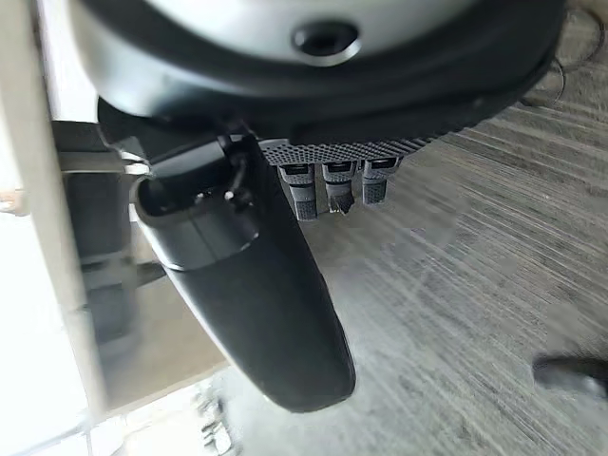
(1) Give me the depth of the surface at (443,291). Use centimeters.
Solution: 69.1 centimeters
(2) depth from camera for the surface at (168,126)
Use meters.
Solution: 0.057 meters
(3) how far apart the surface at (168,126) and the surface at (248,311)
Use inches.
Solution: 1.8 inches
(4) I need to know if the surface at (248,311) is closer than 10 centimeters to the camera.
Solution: Yes
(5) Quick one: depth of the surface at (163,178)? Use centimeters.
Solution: 6.1 centimeters
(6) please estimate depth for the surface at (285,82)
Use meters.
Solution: 0.048 meters
